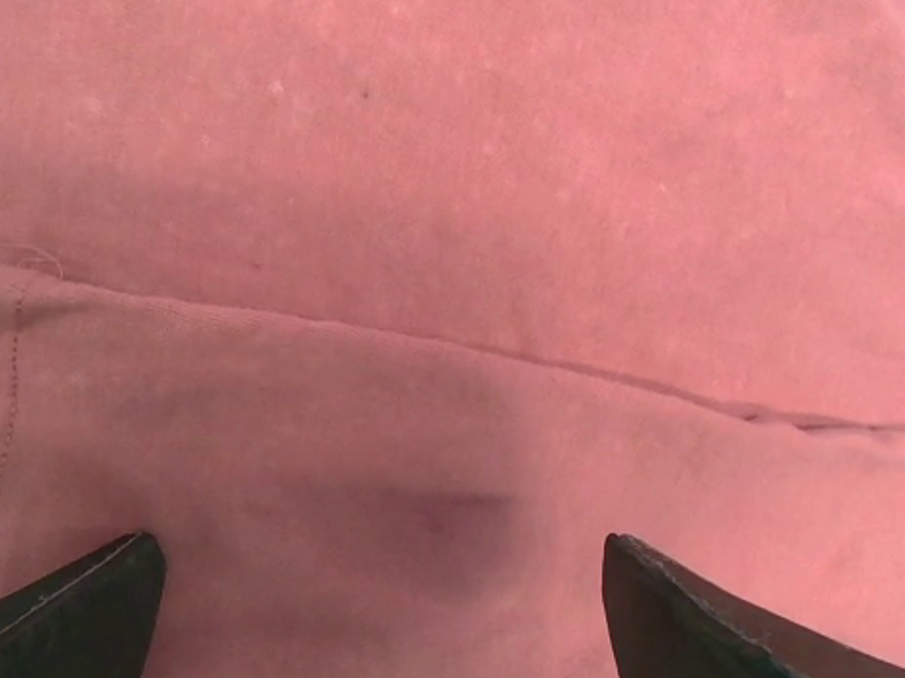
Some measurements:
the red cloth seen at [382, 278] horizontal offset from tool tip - 1 millimetre to the right
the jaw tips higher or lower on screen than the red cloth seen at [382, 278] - lower
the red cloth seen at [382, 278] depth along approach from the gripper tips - 42 millimetres
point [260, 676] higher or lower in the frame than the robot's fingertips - lower
